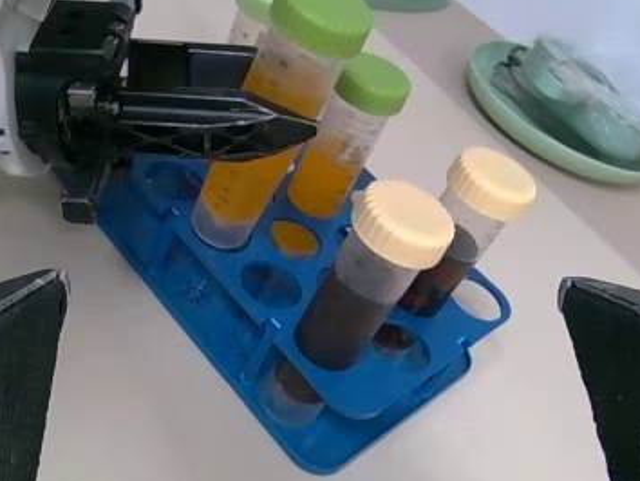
[INFO] the spot at x=456, y=353 observed depth: 320 millimetres
[INFO] the spot at x=221, y=62 depth (from camera): 289 millimetres
[INFO] estimated depth of the spot at x=583, y=40: 741 millimetres
[INFO] estimated depth of the spot at x=116, y=44: 254 millimetres
[INFO] Euclidean distance the spot at x=165, y=358 to the spot at x=456, y=353: 128 millimetres
[INFO] the spot at x=508, y=123 depth from viewpoint: 600 millimetres
[INFO] the spot at x=165, y=358 depth value: 307 millimetres
[INFO] the spot at x=398, y=398 depth: 288 millimetres
